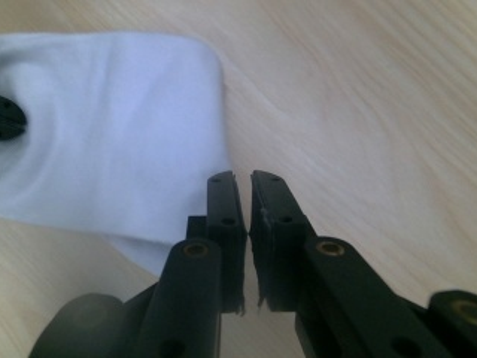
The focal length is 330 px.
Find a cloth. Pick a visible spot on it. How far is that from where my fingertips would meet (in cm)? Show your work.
Where the fingertips would meet: pixel (239, 197), depth ≈ 11.2 cm
Cloth: pixel (115, 112), depth ≈ 14.5 cm
Forward = object depth - fingertip depth = 14.5 - 11.2 = 3.3 cm
Right of the fingertips ≈ -5.3 cm
Down from the fingertips ≈ -3.6 cm
Straight-line distance = √(forward² + right² + down²) = √(3.3² + (-5.3)² + (-3.6)²) = 7.2 cm
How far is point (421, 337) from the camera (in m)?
0.046
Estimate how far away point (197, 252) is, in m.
0.071
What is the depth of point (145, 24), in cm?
15.9
